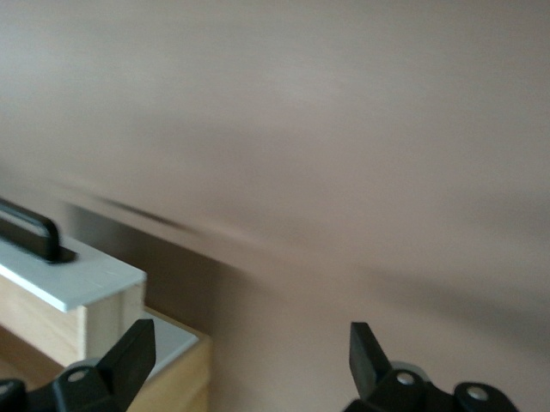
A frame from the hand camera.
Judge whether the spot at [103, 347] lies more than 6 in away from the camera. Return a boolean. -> True
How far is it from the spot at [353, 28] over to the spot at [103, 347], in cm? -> 38.7 cm
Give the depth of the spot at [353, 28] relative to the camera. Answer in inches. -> 11.6 in
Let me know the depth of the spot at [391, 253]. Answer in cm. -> 31.8 cm
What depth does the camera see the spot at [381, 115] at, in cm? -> 29.8 cm
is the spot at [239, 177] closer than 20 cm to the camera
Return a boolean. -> False
